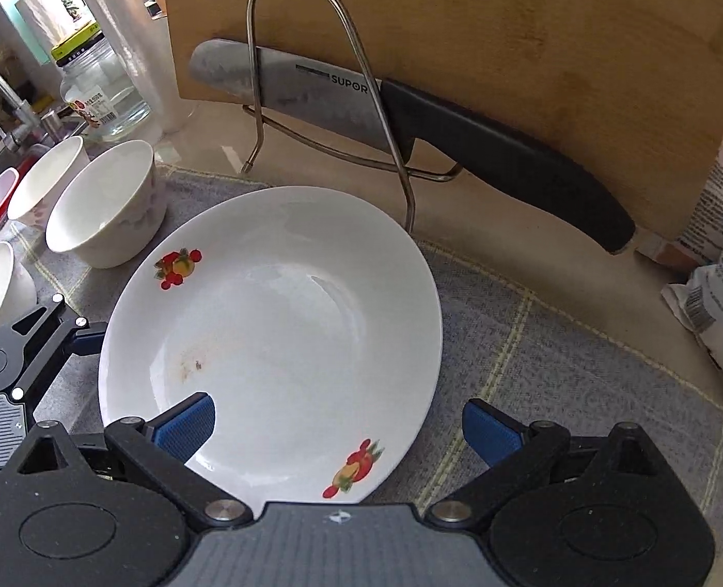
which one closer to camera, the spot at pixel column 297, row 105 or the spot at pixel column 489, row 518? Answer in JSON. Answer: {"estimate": "spot at pixel column 489, row 518"}
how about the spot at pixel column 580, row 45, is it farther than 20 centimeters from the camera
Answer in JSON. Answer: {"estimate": false}
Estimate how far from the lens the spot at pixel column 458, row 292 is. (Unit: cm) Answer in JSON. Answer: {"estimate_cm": 19.6}
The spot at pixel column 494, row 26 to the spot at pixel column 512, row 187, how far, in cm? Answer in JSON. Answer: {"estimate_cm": 7.3}
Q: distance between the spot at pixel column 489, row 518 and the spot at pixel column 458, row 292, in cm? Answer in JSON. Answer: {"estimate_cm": 15.1}
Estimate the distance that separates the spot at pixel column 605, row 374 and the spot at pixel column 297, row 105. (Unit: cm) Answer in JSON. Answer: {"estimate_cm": 22.2}
